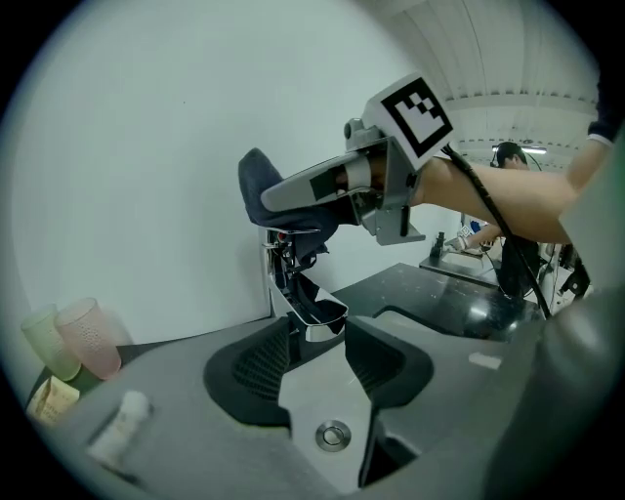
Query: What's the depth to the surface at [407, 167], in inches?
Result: 4in, roughly.
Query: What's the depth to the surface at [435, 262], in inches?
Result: 31in, roughly.
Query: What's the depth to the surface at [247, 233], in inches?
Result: 9in, roughly.
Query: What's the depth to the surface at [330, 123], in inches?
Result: 11in, roughly.
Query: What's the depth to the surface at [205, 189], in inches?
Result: 7in, roughly.
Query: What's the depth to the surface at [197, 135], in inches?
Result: 6in, roughly.
